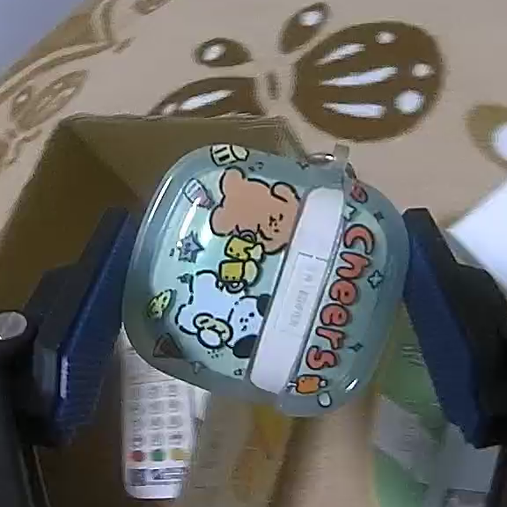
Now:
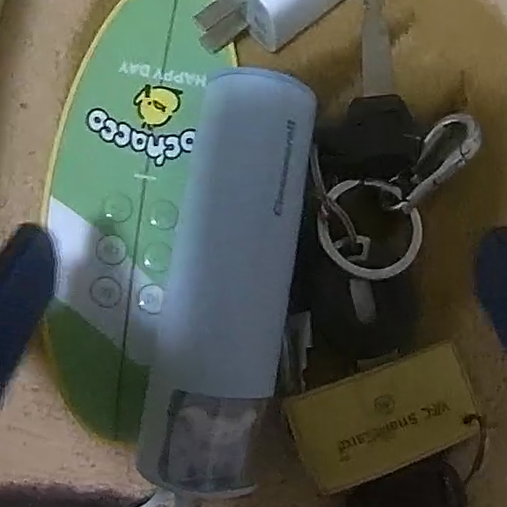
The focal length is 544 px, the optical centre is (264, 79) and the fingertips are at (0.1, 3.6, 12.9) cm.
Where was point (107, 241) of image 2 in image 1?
[409, 416]
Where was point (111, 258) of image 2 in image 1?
[410, 425]
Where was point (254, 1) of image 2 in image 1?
[502, 286]
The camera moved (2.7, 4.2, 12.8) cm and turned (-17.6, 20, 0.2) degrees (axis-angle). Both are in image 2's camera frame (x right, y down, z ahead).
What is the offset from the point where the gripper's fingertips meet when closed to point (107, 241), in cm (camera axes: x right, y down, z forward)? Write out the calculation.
Match in image 1: (409, 416)
Lens distortion: too large to triangulate
Estimated depth ≈ 13.7 cm
Right of the camera ≈ -4.2 cm
Down from the camera ≈ 4.3 cm
Offset = (right, down, depth) - fingertips = (-4.2, 4.3, 13.7) - (0.1, 3.6, 12.9) = (-4.3, 0.7, 0.8) cm
Would closing now pinch that exact spot? maybe
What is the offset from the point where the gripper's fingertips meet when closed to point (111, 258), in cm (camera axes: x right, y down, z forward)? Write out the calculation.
Match in image 1: (410, 425)
Lens distortion: too large to triangulate
Estimated depth ≈ 13.6 cm
Right of the camera ≈ -4.1 cm
Down from the camera ≈ 4.8 cm
Offset = (right, down, depth) - fingertips = (-4.1, 4.8, 13.6) - (0.1, 3.6, 12.9) = (-4.2, 1.2, 0.7) cm
Would closing now pinch that exact spot? maybe
